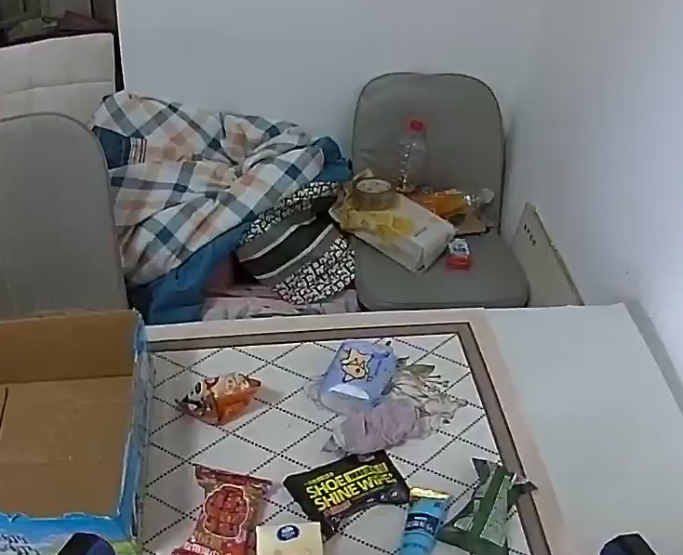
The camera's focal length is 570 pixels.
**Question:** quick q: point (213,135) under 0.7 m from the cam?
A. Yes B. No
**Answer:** B

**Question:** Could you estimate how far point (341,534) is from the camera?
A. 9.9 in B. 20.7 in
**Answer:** B

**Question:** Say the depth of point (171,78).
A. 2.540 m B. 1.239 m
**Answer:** B

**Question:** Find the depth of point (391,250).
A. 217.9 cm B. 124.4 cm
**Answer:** B

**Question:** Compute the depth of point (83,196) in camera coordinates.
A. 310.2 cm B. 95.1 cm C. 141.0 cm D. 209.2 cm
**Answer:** B

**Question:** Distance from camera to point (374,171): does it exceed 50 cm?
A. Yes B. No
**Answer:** A

